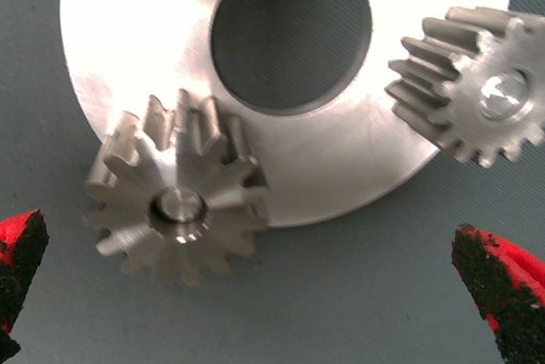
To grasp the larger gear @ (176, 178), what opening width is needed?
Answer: I'd say 4.4 centimeters.
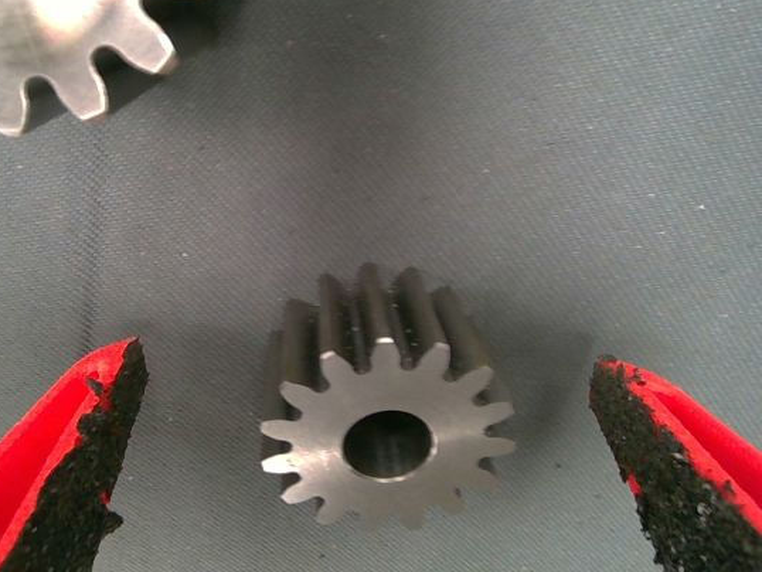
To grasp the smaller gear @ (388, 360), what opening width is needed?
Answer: I'd say 3.8 centimeters.
